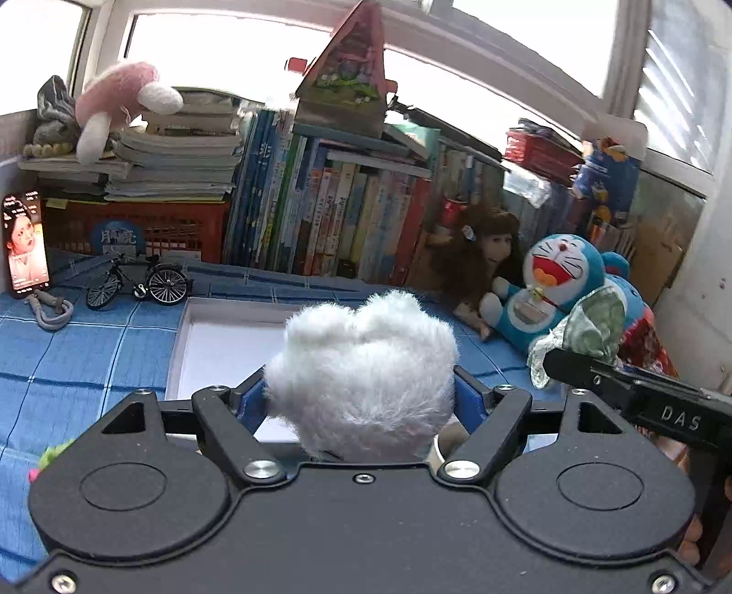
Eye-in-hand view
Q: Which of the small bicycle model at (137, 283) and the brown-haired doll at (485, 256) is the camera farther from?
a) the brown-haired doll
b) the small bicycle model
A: a
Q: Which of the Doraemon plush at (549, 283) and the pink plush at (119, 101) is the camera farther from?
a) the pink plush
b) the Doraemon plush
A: b
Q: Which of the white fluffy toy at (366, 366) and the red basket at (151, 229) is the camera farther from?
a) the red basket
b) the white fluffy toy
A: a
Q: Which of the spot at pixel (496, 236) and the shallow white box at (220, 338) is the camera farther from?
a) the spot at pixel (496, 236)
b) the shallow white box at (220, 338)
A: a
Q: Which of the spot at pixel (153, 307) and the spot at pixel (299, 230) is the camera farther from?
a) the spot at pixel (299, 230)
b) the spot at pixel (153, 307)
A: a
